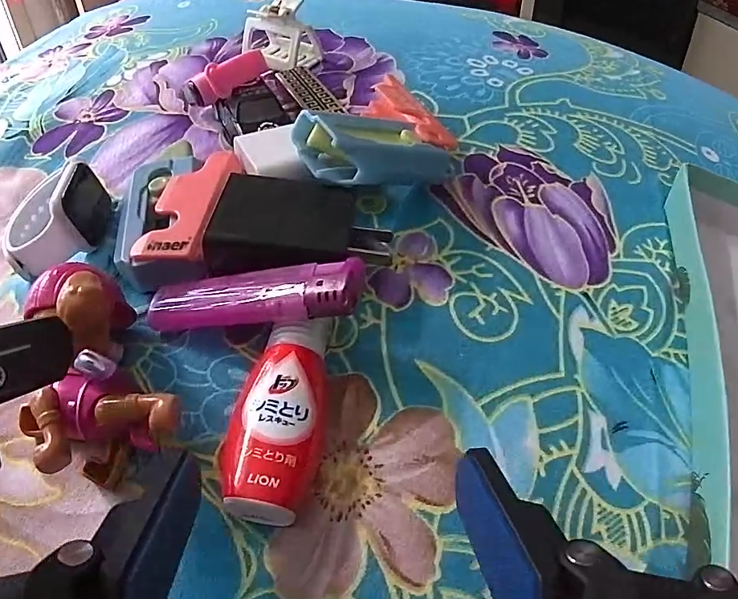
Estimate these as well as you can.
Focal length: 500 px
Q: For this photo, is the spot at pixel x=300, y=468 or the spot at pixel x=589, y=102 closer to the camera?
A: The spot at pixel x=300, y=468
Q: Is the spot at pixel x=181, y=173 more distant from the camera than 0.16 m?
A: Yes
Q: I wonder if the spot at pixel x=491, y=552 is further away from the camera than the spot at pixel x=52, y=18.
A: No
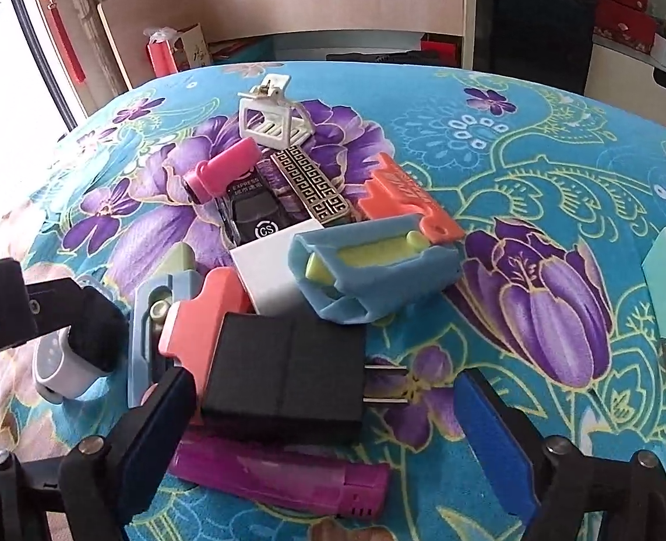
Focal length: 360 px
Q: Is the spot at pixel x=73, y=411 more distant from the camera than 0.05 m?
A: Yes
Q: I wonder if the spot at pixel x=425, y=395 is further away from the camera than the spot at pixel x=134, y=164.
A: No
